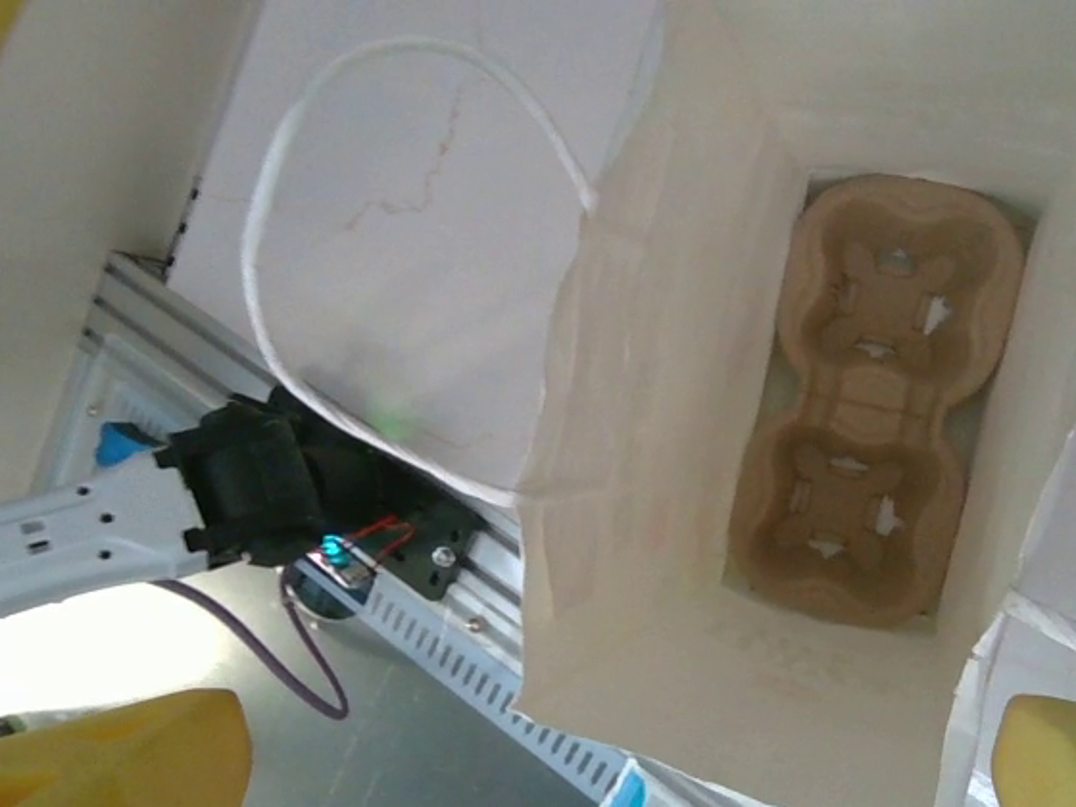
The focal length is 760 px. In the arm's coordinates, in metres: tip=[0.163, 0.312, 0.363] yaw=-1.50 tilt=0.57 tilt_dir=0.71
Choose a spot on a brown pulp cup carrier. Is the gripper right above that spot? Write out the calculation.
Brown pulp cup carrier: at (904, 268)
Going straight down, the gripper lands at: (839, 511)
Offset right in the image ≈ 0.031 m
Offset up in the image ≈ 0.131 m
Image right, in the arm's axes = (cos(yaw), sin(yaw)) = (cos(-1.50), sin(-1.50)) = (0.071, -0.997)
Image up, in the arm's axes = (-sin(yaw), cos(yaw)) = (0.997, 0.071)
Move = offset right * image right + offset up * image up = 0.031 * (0.071, -0.997) + 0.131 * (0.997, 0.071) = (0.133, -0.022) m
Target = tip + move = (0.163, 0.312) + (0.133, -0.022) = (0.296, 0.290) m
Length of the move = sqrt(0.133^2 + (-0.022)^2) = 0.135 m
Lined up (within 0.02 m)? 0.135 >= 0.02, so no
